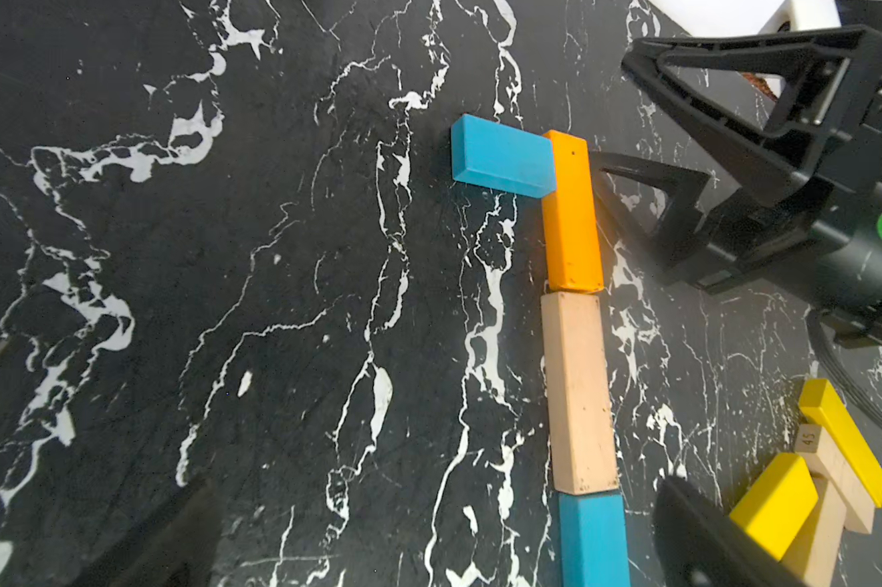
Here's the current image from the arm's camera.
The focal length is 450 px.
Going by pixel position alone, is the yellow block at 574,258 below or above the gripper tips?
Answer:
above
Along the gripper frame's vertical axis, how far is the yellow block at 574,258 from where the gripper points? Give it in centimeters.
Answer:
down: 2.8 centimeters
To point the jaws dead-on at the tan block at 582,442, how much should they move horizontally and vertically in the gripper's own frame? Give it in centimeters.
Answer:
right: 6.9 centimeters, down: 8.8 centimeters
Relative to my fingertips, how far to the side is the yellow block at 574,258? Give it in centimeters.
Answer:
right: 7.4 centimeters
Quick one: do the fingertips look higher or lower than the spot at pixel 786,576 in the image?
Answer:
higher
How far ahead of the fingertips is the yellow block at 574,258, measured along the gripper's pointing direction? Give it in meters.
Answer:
0.152 meters
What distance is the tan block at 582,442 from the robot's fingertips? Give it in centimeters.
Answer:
14.4 centimeters
